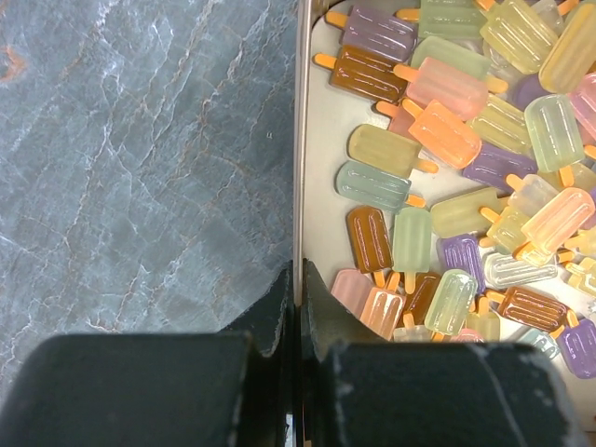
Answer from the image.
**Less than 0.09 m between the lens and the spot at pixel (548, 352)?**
No.

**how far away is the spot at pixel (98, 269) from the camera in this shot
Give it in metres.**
0.192 m, roughly.

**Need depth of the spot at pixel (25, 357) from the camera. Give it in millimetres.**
Maybe 211 mm.

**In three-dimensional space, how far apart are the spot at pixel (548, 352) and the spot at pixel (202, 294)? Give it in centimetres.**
Looks like 16.7 cm.

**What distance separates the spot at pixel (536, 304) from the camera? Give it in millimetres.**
Approximately 157 mm.

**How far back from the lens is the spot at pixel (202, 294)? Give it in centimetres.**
About 18.8 cm from the camera.

